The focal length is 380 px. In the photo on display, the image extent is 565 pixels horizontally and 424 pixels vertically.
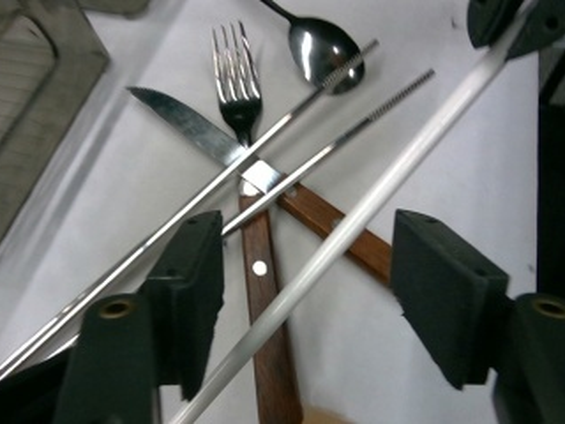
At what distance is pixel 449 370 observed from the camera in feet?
0.25

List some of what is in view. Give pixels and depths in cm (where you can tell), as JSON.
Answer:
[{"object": "white chopstick", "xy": [362, 216]}, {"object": "wooden-handled knife", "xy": [186, 124], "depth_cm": 20.1}, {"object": "spoon", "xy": [323, 48], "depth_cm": 21.4}, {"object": "fork", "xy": [239, 80], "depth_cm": 21.9}]

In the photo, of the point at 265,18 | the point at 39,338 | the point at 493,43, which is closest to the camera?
the point at 493,43

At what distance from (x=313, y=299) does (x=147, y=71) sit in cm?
17.0

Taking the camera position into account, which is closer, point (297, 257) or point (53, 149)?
point (297, 257)

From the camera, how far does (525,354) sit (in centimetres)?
6.1

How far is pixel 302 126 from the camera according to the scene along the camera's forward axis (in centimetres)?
20.5

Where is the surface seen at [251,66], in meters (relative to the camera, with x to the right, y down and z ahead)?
(-0.018, -0.085, 0.222)

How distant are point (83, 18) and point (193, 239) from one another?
18.6cm

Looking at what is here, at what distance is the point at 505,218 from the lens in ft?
0.57

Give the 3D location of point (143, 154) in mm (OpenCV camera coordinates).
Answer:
(-75, -31, 206)

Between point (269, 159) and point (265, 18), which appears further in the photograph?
point (265, 18)

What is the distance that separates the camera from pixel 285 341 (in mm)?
150

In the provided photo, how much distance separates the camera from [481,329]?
0.227 feet

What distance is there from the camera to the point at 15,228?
193 millimetres

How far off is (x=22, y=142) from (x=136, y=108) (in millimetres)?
61

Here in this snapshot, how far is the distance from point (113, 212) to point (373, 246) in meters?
0.13

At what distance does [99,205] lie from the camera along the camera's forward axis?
7.67 inches
